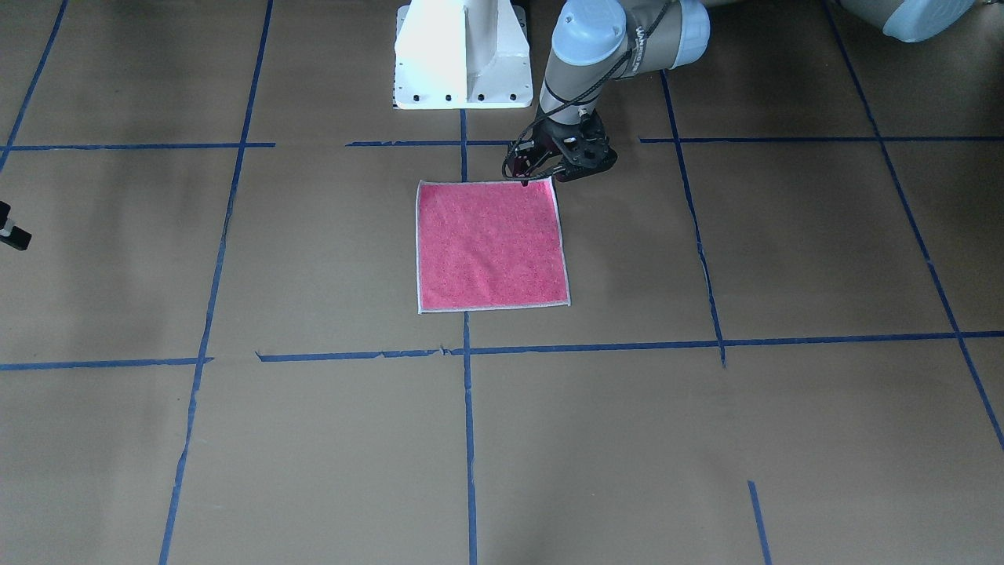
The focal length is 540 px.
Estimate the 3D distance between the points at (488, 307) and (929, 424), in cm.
69.0
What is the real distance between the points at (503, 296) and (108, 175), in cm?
71.7
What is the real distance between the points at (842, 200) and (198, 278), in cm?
111.9
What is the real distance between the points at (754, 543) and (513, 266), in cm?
52.7
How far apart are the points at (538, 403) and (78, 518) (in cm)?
63.8
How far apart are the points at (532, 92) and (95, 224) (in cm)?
79.1
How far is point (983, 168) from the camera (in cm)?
102.6
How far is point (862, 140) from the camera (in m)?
1.045
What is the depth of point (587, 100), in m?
0.683
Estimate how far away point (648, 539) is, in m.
0.738
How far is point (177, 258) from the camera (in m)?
0.878
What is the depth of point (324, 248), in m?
0.897
